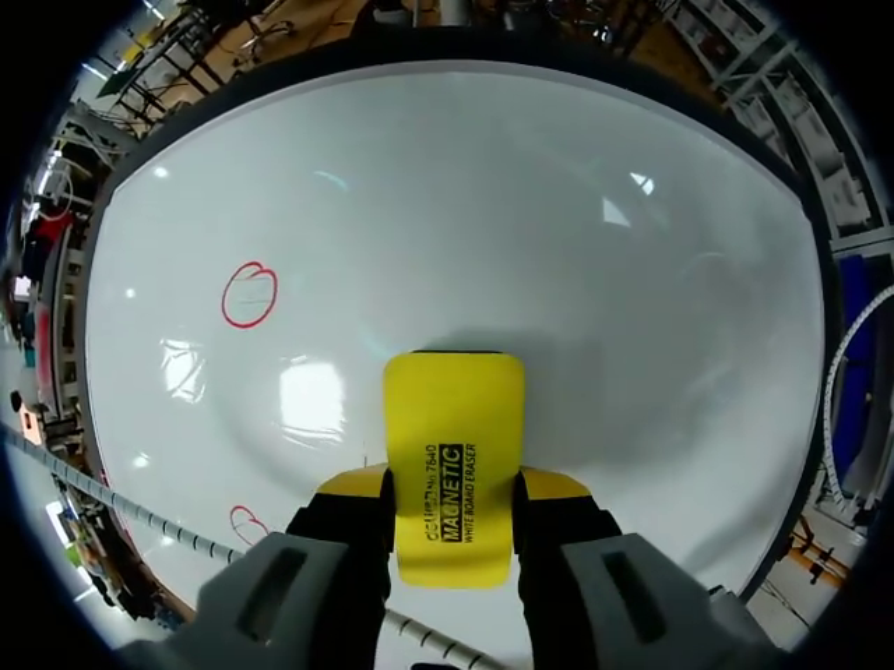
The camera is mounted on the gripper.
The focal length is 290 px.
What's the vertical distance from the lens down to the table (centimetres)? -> It's 12.4 cm up.
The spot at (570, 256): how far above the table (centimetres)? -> It's 0.0 cm up.
